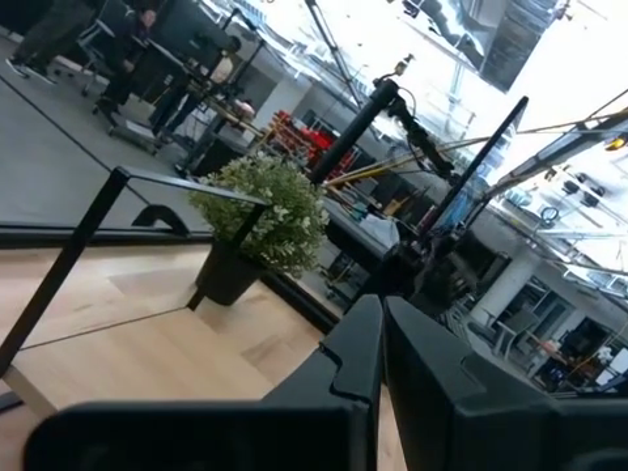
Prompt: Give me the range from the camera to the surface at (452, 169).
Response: 1328 millimeters.

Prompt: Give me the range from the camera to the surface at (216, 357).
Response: 412 millimeters.

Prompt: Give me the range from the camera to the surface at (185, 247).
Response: 723 millimeters.

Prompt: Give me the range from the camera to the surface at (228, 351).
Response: 435 millimeters.

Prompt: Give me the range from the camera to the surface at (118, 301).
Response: 477 millimeters.

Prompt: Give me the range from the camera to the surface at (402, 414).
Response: 82 millimeters.

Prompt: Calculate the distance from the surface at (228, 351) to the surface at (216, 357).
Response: 24 millimeters.

